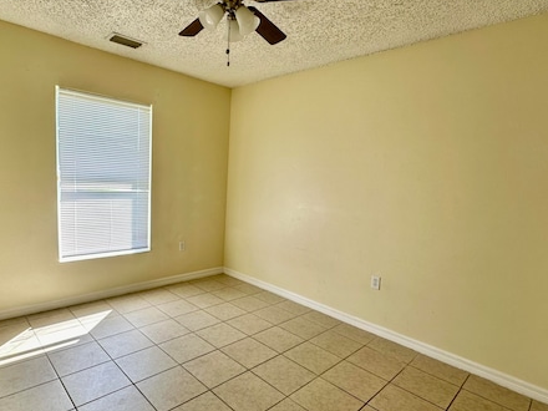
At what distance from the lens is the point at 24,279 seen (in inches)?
103

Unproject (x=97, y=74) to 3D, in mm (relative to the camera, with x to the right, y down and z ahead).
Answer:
(-1725, -1267, 2968)

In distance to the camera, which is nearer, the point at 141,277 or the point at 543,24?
the point at 543,24

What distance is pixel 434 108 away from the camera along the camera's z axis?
267cm

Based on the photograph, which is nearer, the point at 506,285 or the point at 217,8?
the point at 217,8

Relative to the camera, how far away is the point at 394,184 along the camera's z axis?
2871mm

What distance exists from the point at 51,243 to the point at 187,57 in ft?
7.29

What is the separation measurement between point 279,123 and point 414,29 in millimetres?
1543

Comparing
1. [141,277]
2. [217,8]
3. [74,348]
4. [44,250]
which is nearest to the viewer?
[217,8]

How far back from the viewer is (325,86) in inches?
129

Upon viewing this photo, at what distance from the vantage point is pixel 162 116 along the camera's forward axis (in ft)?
11.6

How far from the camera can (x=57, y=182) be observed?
2.76 m

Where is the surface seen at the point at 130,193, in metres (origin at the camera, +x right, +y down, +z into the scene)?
(-1.60, -0.12, 3.34)

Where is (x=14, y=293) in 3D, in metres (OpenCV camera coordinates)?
(-2.33, 0.79, 2.56)

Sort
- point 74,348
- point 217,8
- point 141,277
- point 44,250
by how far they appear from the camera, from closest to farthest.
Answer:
point 217,8, point 74,348, point 44,250, point 141,277

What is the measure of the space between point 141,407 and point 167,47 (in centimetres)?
289

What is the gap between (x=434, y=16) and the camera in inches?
93.0

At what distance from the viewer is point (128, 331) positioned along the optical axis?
8.38 ft

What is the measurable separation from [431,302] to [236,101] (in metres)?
3.14

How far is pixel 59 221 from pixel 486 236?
3546 mm

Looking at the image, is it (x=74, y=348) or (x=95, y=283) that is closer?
(x=74, y=348)

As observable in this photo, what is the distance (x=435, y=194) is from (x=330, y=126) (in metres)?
1.15

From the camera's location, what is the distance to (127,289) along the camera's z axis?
3.37 m
